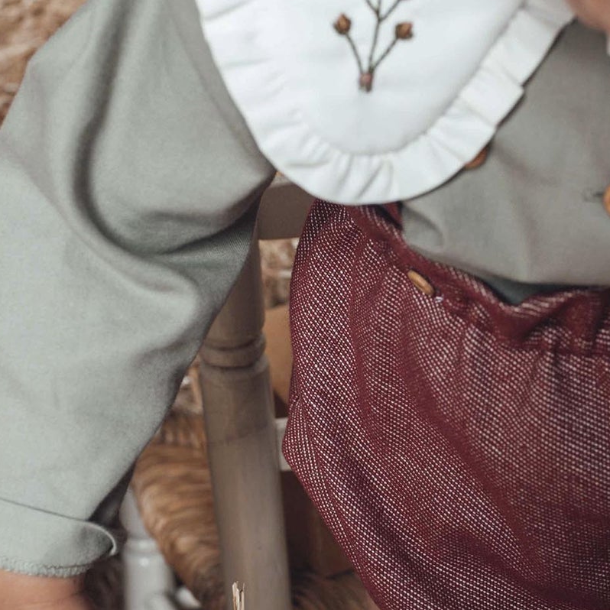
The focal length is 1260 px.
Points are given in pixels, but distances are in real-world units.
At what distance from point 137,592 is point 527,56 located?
22.7 inches

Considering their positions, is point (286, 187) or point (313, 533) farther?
point (313, 533)

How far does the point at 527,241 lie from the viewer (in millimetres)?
479

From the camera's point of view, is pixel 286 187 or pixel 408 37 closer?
pixel 408 37

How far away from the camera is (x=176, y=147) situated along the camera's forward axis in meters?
0.51

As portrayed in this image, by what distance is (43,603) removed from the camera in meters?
0.55

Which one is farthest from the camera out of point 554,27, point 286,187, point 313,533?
point 313,533

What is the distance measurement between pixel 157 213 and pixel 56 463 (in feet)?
0.38

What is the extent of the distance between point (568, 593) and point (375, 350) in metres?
0.15

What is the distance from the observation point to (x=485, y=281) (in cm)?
52

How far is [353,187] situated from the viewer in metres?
0.48

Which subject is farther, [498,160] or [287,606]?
[287,606]

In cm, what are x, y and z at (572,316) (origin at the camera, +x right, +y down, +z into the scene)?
(11, 0, 51)

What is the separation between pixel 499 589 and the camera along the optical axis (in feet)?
1.97

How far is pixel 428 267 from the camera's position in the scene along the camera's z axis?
537 millimetres

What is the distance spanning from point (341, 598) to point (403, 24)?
44cm

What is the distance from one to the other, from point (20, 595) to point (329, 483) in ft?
0.51

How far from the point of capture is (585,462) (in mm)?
543

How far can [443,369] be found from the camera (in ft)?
1.82

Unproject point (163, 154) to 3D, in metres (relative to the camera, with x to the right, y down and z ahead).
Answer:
(-0.06, -0.06, 0.51)

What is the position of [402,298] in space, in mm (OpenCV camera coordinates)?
(44, -3, 565)

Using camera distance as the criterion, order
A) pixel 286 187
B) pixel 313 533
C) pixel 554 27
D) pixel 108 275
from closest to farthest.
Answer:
pixel 554 27, pixel 108 275, pixel 286 187, pixel 313 533
